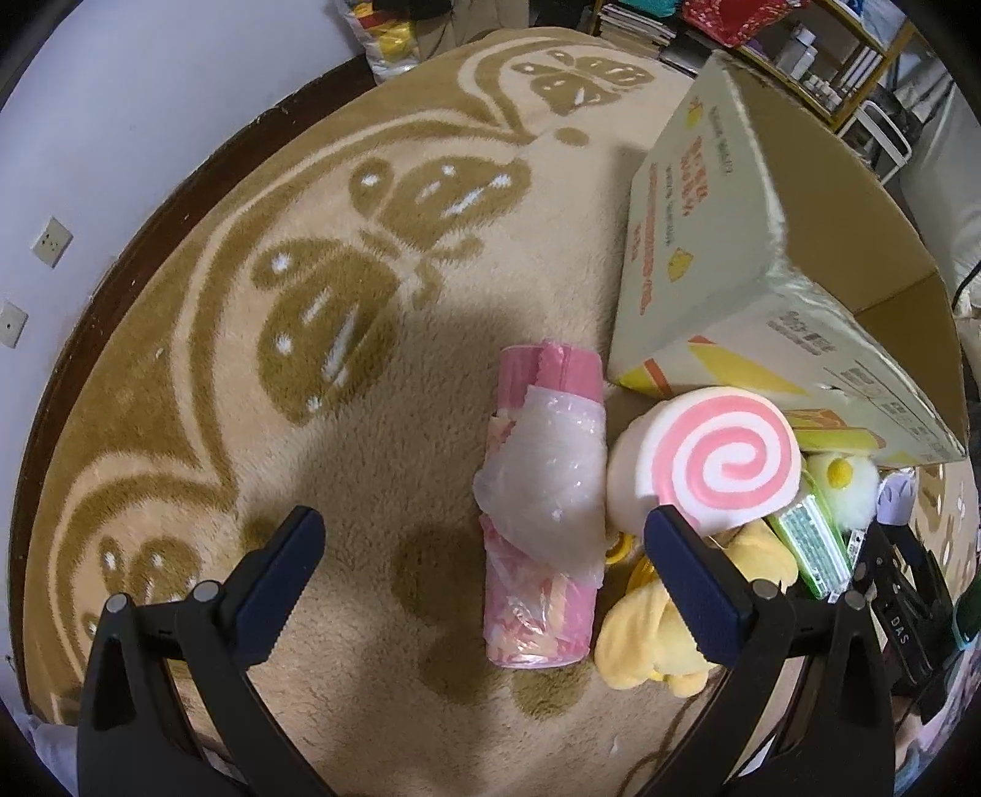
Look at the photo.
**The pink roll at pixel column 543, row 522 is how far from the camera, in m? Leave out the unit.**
0.129

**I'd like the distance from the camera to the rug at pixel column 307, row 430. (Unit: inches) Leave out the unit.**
6.2

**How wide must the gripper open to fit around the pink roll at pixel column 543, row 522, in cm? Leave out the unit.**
4.7

